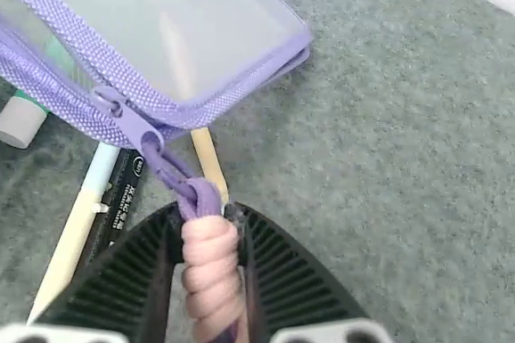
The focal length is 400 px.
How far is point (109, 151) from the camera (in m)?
0.223
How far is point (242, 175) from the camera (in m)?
0.247
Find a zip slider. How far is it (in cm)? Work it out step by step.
Location: (108, 99)
Edge pixels: (96, 86), (160, 153)
Span in pixels = √((160 - 96)² + (153 - 86)²) = 93 px
Real span ≈ 3.2 cm
Distance = focal length × real span / span in pixels = 400 × 3.2 / 93 = 13.8 cm
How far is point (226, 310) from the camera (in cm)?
10.8
